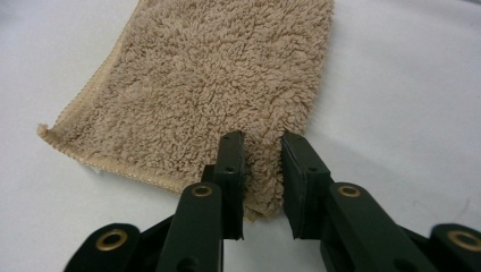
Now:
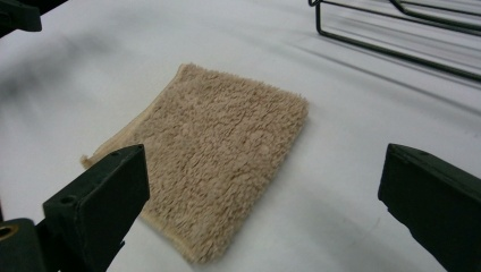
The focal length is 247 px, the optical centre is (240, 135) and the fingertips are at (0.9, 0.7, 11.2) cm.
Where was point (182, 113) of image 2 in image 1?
[166, 44]
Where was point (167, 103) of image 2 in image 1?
[140, 36]
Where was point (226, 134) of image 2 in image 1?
[238, 53]
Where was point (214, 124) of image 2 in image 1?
[218, 45]
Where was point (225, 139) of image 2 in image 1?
[239, 60]
